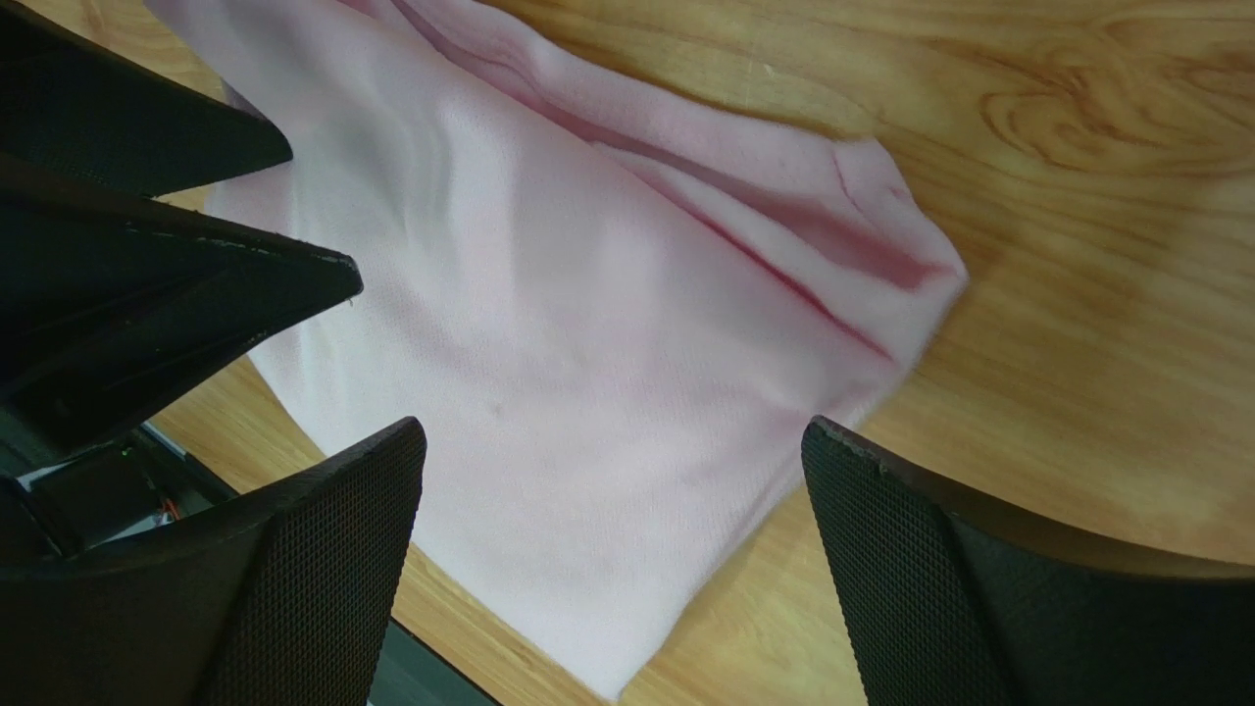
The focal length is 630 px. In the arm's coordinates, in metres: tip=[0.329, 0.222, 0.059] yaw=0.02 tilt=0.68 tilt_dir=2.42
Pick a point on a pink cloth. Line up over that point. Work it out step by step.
Pink cloth: at (664, 276)
Going straight down, the gripper lands at: (684, 364)
Offset right in the image: about -0.006 m
Offset up in the image: about 0.025 m
Image right, in the arm's axes = (cos(yaw), sin(yaw)) = (cos(0.02), sin(0.02)) = (1.000, 0.020)
Image up, in the arm's axes = (-sin(yaw), cos(yaw)) = (-0.020, 1.000)
Move = offset right * image right + offset up * image up = -0.006 * (1.000, 0.020) + 0.025 * (-0.020, 1.000) = (-0.007, 0.025) m
Target = tip + move = (0.329, 0.222) + (-0.007, 0.025) = (0.322, 0.247) m
Length of the move = sqrt((-0.007)^2 + 0.025^2) = 0.026 m
Lined up before the move (within 0.02 m)? 0.026 >= 0.02, so no
